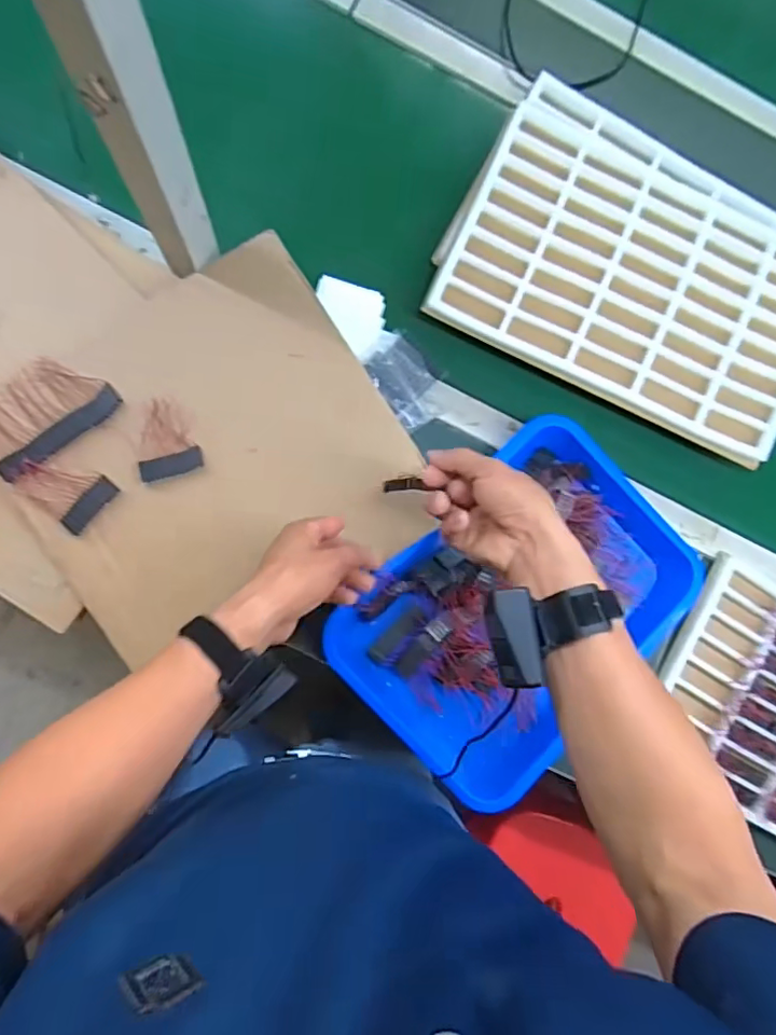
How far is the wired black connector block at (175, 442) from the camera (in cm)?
58.8
